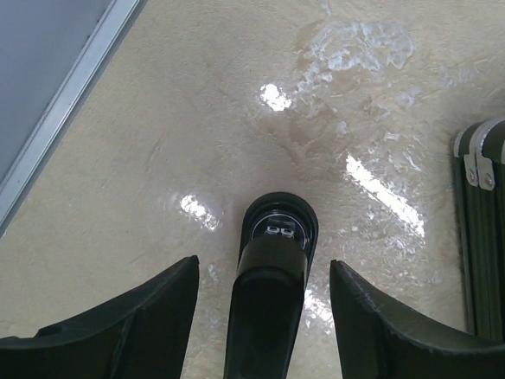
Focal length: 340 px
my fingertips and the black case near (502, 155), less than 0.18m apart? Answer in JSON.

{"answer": true}

